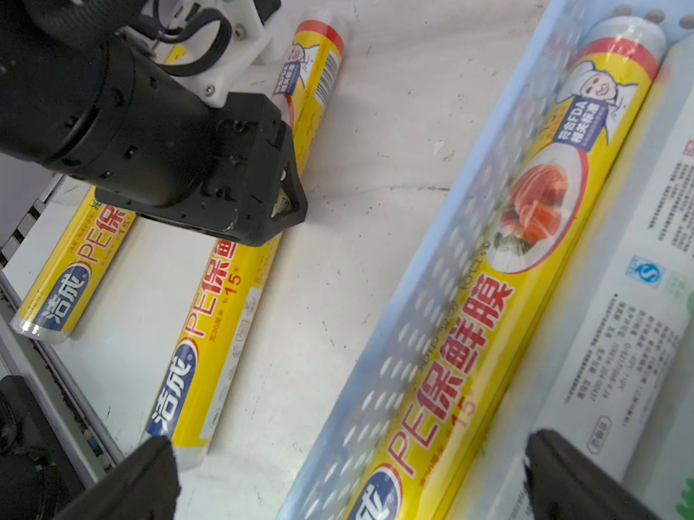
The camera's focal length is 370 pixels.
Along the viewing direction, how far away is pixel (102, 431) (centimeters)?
~28.3 cm
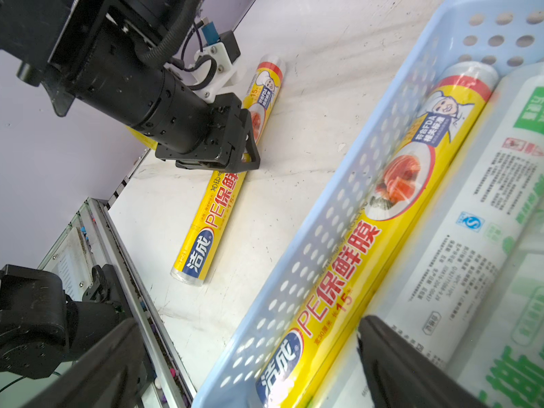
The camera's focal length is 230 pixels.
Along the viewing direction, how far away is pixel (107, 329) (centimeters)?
~26.7 cm
